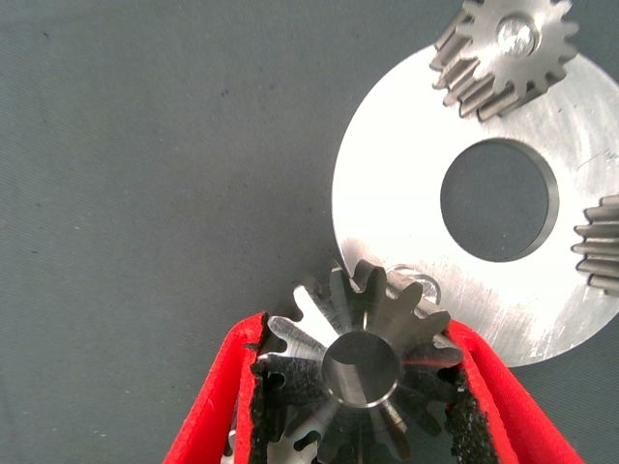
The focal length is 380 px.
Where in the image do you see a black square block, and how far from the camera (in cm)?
Not in frame.

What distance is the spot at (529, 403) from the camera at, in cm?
6.8

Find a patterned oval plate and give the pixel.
No patterned oval plate in this image.

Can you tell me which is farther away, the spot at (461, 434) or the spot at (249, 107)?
spot at (249, 107)

